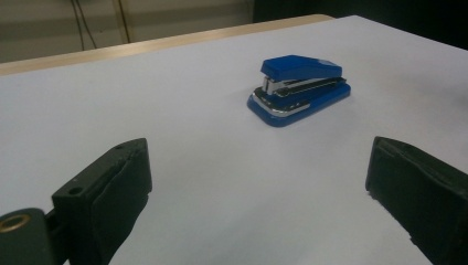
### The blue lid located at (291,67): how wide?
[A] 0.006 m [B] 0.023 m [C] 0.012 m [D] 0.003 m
[B] 0.023 m

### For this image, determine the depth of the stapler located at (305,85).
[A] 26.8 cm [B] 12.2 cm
[A] 26.8 cm

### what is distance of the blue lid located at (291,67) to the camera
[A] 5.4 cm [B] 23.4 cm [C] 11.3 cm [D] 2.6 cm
[B] 23.4 cm

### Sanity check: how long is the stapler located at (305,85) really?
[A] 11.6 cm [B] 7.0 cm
[A] 11.6 cm

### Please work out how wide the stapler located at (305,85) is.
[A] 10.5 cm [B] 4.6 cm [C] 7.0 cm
[C] 7.0 cm

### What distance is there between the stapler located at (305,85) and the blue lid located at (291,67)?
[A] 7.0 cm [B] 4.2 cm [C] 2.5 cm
[B] 4.2 cm

